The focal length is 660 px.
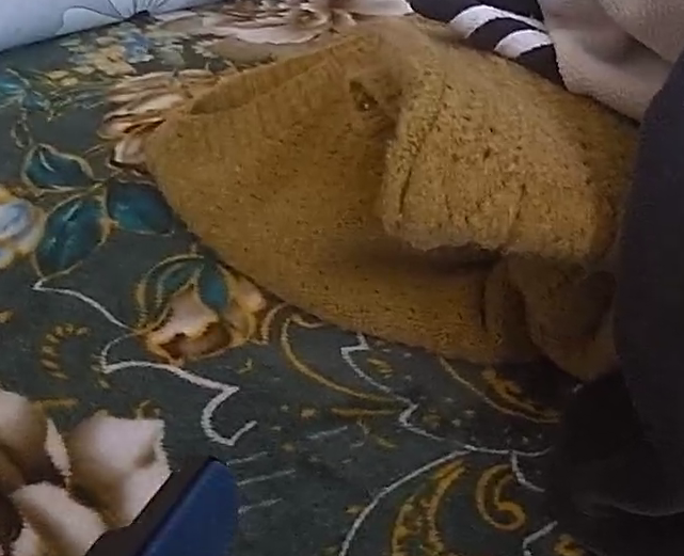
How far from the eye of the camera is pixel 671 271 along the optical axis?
0.180 metres

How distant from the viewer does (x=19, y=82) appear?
1.459 ft

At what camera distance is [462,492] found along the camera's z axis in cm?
24.8

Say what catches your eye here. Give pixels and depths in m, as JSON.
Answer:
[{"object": "sweater", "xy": [385, 200], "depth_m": 0.202}]

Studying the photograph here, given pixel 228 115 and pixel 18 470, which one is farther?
pixel 228 115

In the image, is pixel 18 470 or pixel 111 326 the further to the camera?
pixel 111 326

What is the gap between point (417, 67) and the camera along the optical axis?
0.204 meters

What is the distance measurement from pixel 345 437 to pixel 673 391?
133mm

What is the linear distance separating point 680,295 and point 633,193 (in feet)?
0.114

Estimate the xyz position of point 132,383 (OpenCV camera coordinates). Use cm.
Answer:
(-9.2, 4.5, 27.2)

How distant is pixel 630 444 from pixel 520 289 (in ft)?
0.289

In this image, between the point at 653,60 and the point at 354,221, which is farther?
the point at 354,221

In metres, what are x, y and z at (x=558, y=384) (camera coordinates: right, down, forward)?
(0.102, 0.052, 0.297)

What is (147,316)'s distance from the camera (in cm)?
30.1

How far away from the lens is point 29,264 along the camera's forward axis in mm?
314

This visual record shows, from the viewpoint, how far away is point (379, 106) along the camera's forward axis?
27.0 cm

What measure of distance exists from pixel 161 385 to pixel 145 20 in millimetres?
399

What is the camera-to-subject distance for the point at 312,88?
0.983 feet
